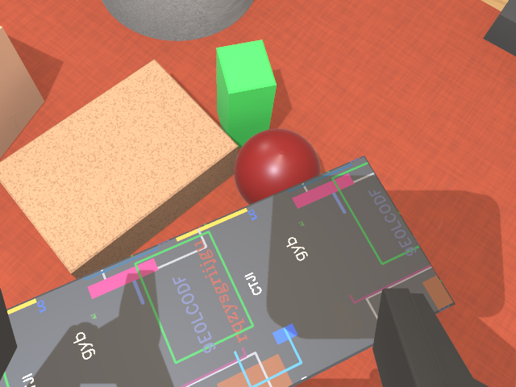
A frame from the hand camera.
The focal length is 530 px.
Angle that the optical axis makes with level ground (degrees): 67 deg
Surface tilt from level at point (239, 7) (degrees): 88 deg
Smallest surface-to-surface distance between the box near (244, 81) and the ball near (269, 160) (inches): 0.2 in
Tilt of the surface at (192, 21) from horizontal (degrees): 88 deg
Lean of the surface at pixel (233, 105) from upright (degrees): 0 deg
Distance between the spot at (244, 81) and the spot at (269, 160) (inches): 1.4 in
